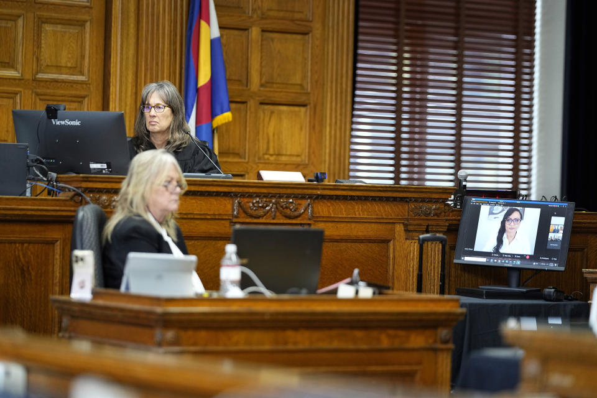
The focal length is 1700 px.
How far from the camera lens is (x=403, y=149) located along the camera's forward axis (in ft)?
44.5

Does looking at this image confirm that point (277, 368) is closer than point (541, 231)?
Yes

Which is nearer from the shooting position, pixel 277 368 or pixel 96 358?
pixel 96 358

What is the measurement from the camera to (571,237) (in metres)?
9.40

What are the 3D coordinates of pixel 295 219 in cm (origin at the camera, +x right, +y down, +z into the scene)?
(-2, 10, 836)

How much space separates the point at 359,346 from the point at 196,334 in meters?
0.59

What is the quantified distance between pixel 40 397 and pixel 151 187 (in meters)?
3.31

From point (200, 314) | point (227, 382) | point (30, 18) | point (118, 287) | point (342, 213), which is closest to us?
point (227, 382)

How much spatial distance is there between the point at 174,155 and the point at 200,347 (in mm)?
4308

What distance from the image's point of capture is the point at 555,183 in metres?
13.8

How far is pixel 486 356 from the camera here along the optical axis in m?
5.52

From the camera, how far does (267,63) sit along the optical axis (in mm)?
12437

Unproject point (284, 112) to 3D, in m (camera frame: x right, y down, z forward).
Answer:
(-0.10, -0.64, 12.56)

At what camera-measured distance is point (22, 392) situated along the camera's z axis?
2.91 metres

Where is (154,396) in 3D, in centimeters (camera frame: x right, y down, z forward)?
(-21, 29, 251)

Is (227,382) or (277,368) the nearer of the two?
(227,382)

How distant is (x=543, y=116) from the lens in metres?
14.0

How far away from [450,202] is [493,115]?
5.11 meters

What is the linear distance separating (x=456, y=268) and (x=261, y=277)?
353 centimetres

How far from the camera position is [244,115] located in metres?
12.4

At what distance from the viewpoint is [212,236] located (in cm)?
809

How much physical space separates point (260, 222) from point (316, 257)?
2583 millimetres

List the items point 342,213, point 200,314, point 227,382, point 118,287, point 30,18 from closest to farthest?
1. point 227,382
2. point 200,314
3. point 118,287
4. point 342,213
5. point 30,18
